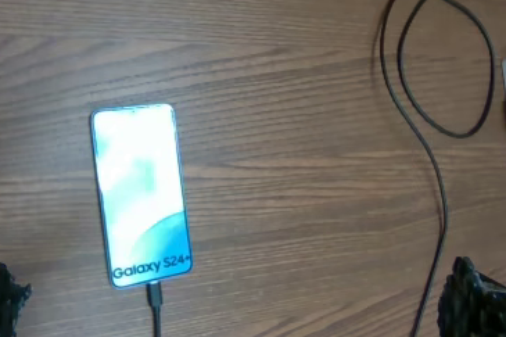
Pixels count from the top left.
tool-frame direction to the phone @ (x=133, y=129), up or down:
Down.
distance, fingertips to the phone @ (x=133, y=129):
32.8cm.
